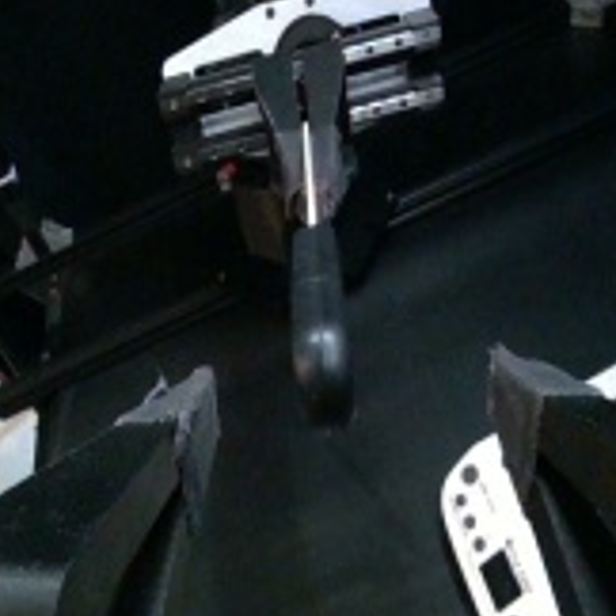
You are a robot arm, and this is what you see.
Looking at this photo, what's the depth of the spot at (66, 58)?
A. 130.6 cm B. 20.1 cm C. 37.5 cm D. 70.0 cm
D.
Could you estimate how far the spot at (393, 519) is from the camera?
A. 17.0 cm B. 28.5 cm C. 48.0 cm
C.
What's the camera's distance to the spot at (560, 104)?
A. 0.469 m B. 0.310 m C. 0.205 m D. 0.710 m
D.
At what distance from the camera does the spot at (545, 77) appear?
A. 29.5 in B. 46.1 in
A.
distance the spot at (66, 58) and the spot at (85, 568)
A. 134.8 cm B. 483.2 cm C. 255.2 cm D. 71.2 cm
D.
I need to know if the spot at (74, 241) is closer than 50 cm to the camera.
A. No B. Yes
A.
